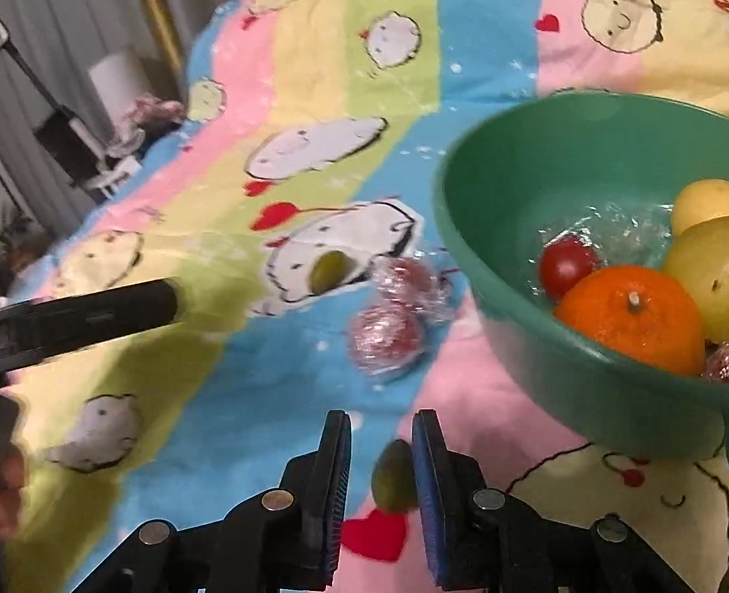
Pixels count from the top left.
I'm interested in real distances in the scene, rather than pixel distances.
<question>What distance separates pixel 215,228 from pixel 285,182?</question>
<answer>Roughly 8.1cm.</answer>
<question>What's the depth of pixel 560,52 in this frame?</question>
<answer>34.4cm or so.</answer>
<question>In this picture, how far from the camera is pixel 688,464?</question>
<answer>Somewhere near 11.3cm.</answer>
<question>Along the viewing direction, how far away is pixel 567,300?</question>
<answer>I'd estimate 14.0cm.</answer>
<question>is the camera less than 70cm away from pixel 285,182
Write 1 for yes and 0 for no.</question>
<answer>1</answer>
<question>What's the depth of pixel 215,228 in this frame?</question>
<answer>Roughly 35.4cm.</answer>
